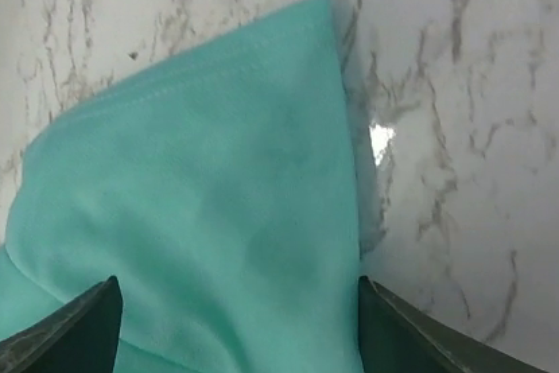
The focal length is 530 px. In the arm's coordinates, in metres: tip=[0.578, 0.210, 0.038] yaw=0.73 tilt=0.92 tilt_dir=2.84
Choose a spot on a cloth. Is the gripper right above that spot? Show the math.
Cloth: pixel (197, 185)
Going straight down, the gripper lands at: (266, 283)
Offset right in the image ≈ -0.025 m
Offset up in the image ≈ 0.030 m
Image right, in the arm's axes = (cos(yaw), sin(yaw)) = (cos(0.73), sin(0.73)) = (0.745, 0.667)
Image up, in the arm's axes = (-sin(yaw), cos(yaw)) = (-0.667, 0.745)
Move = offset right * image right + offset up * image up = -0.025 * (0.745, 0.667) + 0.030 * (-0.667, 0.745) = (-0.039, 0.006) m
Goal = tip + move = (0.578, 0.210) + (-0.039, 0.006) = (0.539, 0.216) m
Distance to move = sqrt((-0.039)^2 + 0.006^2) = 0.039 m
Lined up (within 0.02 m)? 0.039 >= 0.02, so no
